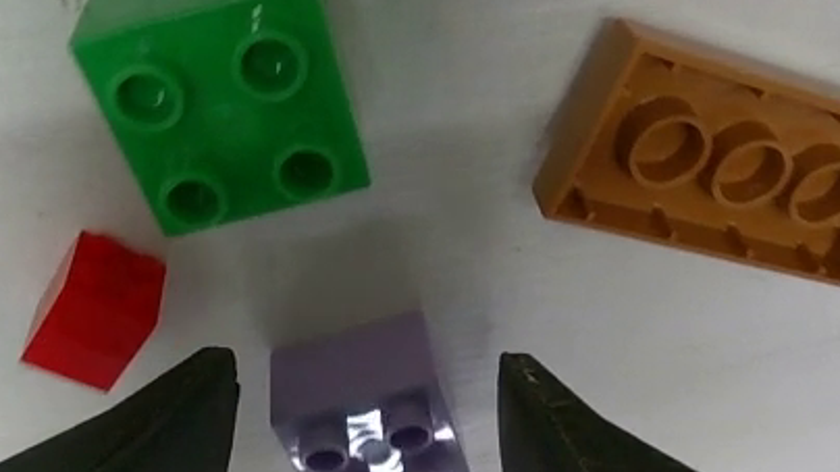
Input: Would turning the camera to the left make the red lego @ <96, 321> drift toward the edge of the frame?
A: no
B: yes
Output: A
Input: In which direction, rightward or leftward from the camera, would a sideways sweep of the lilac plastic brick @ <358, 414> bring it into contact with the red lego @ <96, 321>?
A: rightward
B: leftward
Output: B
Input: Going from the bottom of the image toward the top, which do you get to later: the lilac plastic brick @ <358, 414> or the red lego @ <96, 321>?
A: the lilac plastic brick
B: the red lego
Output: B
